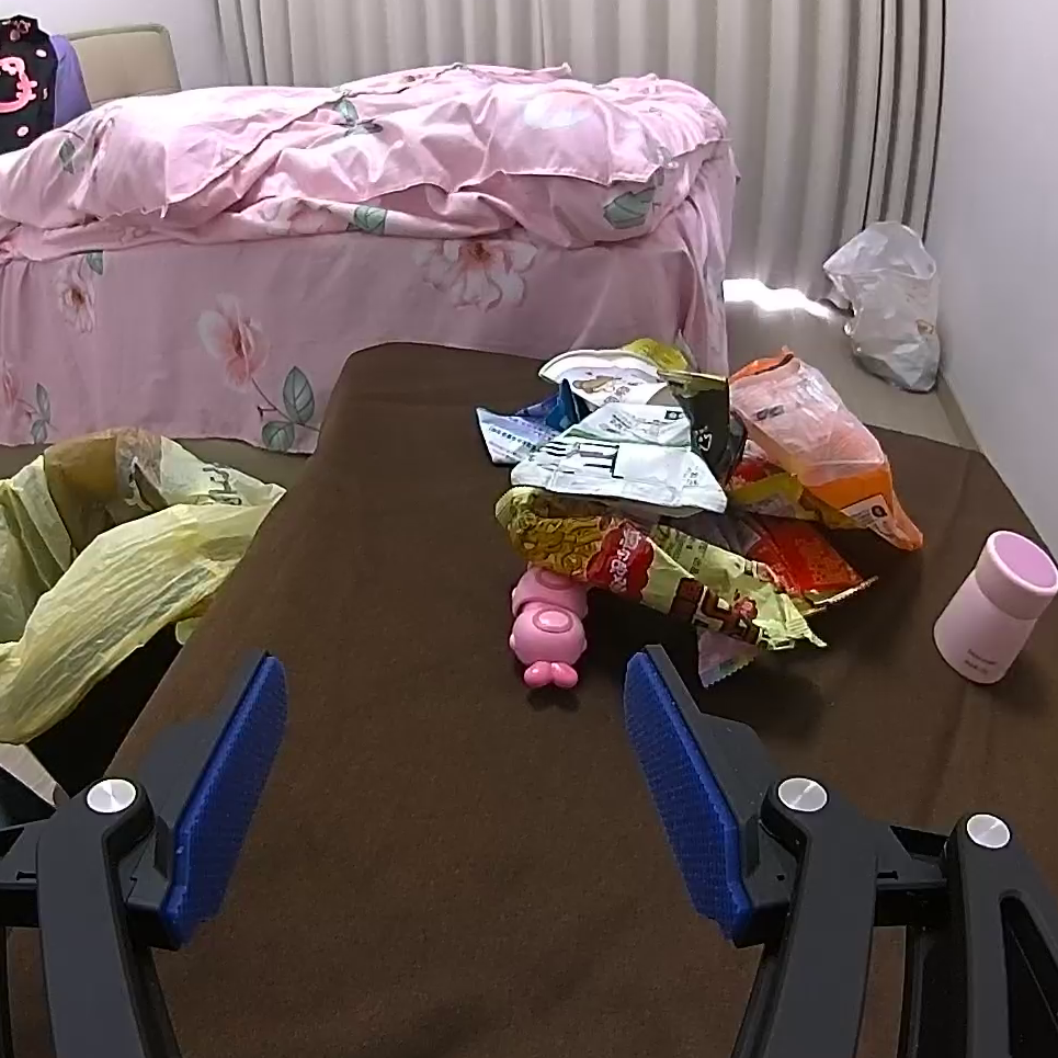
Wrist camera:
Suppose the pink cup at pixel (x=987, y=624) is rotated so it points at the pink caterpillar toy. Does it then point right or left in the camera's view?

left

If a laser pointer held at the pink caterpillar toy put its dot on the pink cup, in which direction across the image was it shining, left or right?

right

